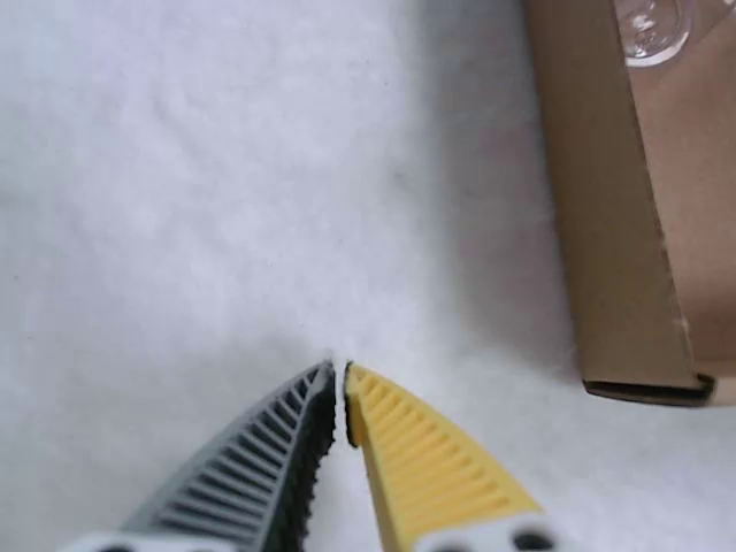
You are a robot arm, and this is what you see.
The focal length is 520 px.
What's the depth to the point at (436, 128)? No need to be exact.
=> Maybe 17 cm.
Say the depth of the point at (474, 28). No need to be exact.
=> The point at (474, 28) sits about 17 cm away.
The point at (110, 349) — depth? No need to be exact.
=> The camera is 16 cm from the point at (110, 349).
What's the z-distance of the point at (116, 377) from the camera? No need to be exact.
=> Around 16 cm.
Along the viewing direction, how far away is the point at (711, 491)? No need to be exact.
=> About 15 cm.
